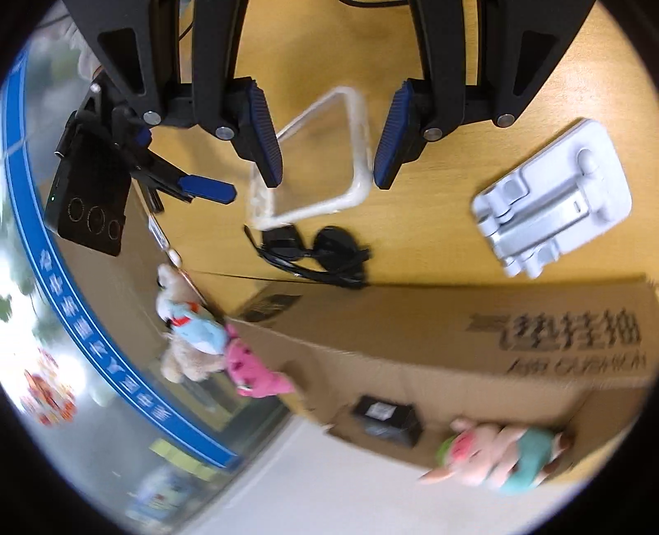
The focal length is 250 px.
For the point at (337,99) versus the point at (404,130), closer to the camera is the point at (404,130).
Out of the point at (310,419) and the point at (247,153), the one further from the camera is the point at (310,419).
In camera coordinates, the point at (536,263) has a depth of 120 millimetres.
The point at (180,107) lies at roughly 61 millimetres from the camera.
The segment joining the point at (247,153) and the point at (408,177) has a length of 116 millimetres.
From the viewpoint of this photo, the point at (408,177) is 164 millimetres away.
